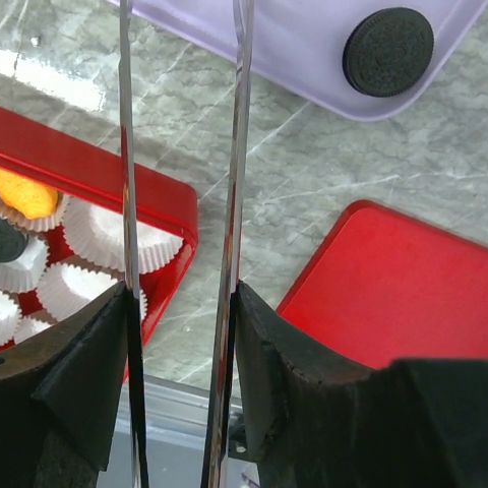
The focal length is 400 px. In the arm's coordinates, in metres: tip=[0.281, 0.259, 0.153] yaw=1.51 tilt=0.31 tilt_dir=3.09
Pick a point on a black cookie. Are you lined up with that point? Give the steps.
Black cookie: at (387, 51)
Spot straight below the gripper: (190, 158)
Offset right in the picture ≈ 0.110 m
Offset up in the picture ≈ 0.068 m
Picture right, in the arm's axes = (cos(yaw), sin(yaw)) = (cos(1.51), sin(1.51)) = (0.061, 0.998)
Picture up, in the arm's axes = (-sin(yaw), cos(yaw)) = (-0.998, 0.061)
Move = offset right × picture right + offset up × picture up = 0.110 × (0.061, 0.998) + 0.068 × (-0.998, 0.061) = (-0.061, 0.114) m
New position = tip + move = (0.281, 0.259) + (-0.061, 0.114) = (0.220, 0.373) m
Length of the move = √((-0.061)² + 0.114²) = 0.129 m
Lined up (within 0.02 m)? 0.129 ≥ 0.02, so no
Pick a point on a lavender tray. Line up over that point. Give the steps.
Lavender tray: at (302, 35)
Spot straight below the gripper: (190, 158)
Offset right in the picture ≈ 0.065 m
Offset up in the picture ≈ 0.075 m
Picture right, in the arm's axes = (cos(yaw), sin(yaw)) = (cos(1.51), sin(1.51)) = (0.061, 0.998)
Picture up, in the arm's axes = (-sin(yaw), cos(yaw)) = (-0.998, 0.061)
Move = offset right × picture right + offset up × picture up = 0.065 × (0.061, 0.998) + 0.075 × (-0.998, 0.061) = (-0.071, 0.069) m
New position = tip + move = (0.281, 0.259) + (-0.071, 0.069) = (0.210, 0.328) m
Length of the move = √((-0.071)² + 0.069²) = 0.099 m
Lined up to begin with (within 0.02 m)? 0.099 ≥ 0.02, so no
